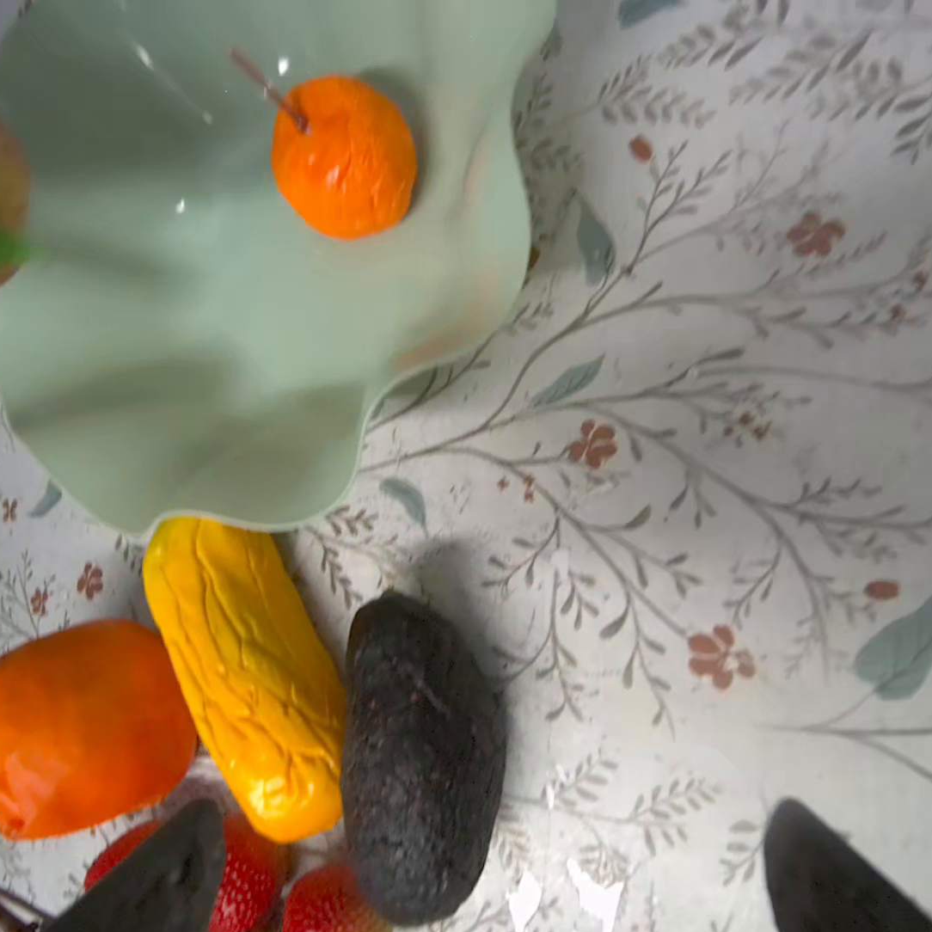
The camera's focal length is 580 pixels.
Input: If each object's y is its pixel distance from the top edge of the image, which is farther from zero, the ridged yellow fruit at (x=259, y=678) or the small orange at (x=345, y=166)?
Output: The ridged yellow fruit
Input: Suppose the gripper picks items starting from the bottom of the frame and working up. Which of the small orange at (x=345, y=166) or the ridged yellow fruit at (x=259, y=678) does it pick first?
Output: The ridged yellow fruit
